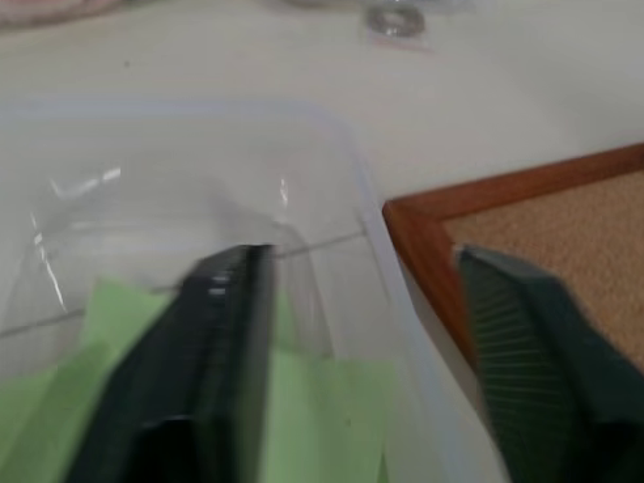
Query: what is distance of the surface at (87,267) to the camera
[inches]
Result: About 8.4 inches
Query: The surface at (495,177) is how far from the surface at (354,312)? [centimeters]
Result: About 11.9 centimeters
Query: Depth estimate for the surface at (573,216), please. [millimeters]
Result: About 261 millimeters
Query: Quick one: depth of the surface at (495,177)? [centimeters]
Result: About 27.5 centimeters
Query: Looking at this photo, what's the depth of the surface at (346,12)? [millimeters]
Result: About 390 millimeters
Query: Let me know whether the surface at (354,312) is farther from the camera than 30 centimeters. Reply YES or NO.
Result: NO
